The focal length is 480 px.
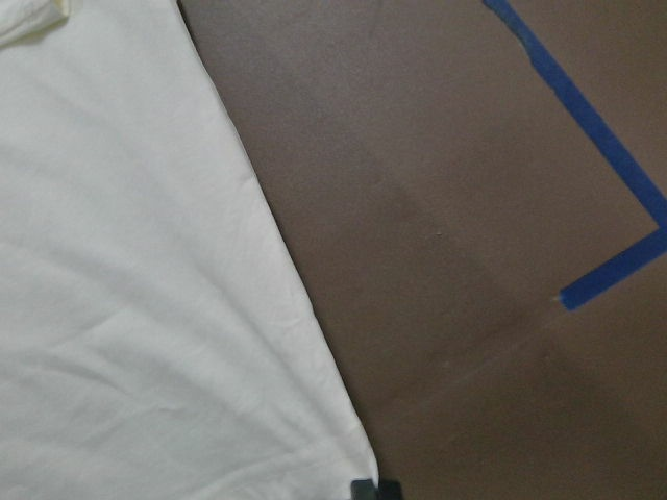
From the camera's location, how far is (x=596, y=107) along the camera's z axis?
0.225 metres

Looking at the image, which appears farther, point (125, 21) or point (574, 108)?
point (125, 21)

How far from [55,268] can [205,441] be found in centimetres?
11.9

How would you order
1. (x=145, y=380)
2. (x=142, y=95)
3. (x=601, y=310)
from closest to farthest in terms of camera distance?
1. (x=601, y=310)
2. (x=145, y=380)
3. (x=142, y=95)

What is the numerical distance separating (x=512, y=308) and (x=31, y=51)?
11.49 inches

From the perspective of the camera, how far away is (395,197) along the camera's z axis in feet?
0.762

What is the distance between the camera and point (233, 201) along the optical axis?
0.789ft

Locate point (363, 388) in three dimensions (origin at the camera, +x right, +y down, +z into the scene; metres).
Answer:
(0.013, 0.064, 0.221)

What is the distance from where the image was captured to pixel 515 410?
0.211 m

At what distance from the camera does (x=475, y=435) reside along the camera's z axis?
0.693ft

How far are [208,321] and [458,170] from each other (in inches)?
5.51

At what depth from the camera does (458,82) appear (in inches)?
9.30

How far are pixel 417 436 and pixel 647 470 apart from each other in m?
0.095

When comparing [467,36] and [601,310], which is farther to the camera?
[467,36]

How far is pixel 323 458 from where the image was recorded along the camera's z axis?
0.207 metres

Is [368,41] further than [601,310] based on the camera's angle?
Yes

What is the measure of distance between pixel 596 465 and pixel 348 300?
0.414 feet

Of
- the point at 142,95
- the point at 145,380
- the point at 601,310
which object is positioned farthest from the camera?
the point at 142,95

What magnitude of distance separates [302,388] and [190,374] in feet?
0.187

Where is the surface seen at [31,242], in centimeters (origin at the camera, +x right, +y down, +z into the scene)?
(-16.0, -0.3, 25.3)

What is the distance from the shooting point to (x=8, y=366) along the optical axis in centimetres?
24.4

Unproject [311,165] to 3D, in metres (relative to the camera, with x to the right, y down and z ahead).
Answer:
(-0.012, -0.042, 0.240)

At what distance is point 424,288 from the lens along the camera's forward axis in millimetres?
224
